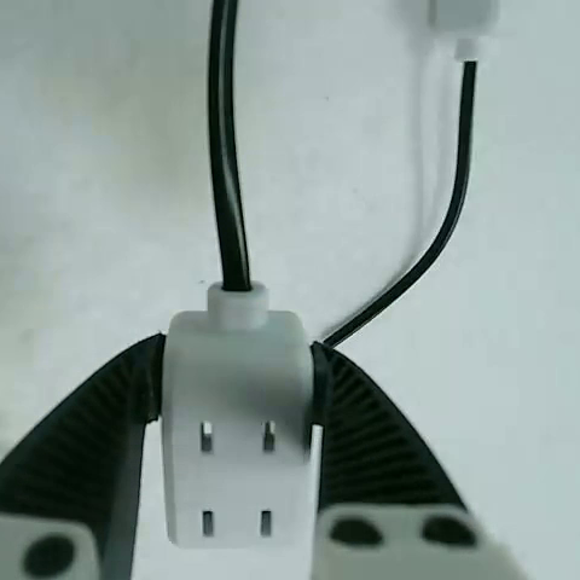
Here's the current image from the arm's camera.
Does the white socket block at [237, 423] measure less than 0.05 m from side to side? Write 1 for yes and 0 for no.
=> 1
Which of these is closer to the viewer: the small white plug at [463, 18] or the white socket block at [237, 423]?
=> the white socket block
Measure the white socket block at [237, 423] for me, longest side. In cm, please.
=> approx. 5.9 cm
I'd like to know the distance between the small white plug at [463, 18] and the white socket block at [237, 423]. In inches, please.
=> approx. 6.3 in
